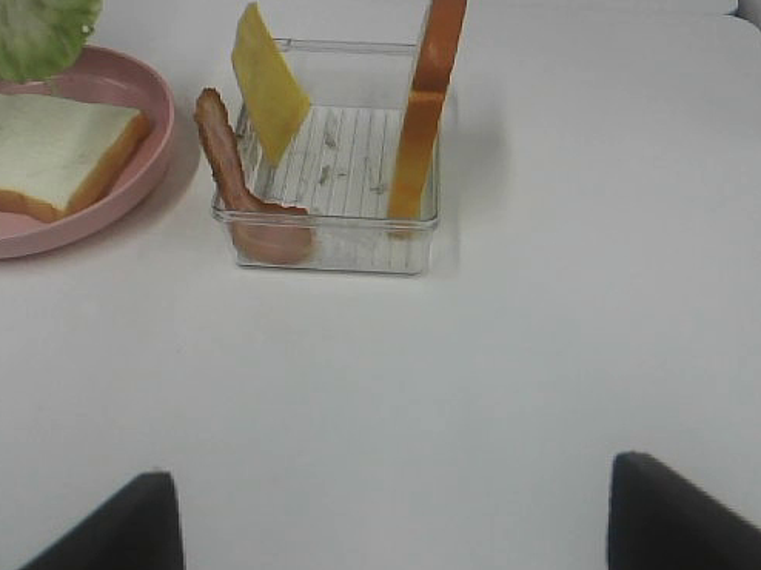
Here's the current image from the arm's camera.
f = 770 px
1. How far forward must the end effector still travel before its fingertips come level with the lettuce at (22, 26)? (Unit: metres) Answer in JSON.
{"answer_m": 0.387}
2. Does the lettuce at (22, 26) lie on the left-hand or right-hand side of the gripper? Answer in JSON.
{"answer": "left"}
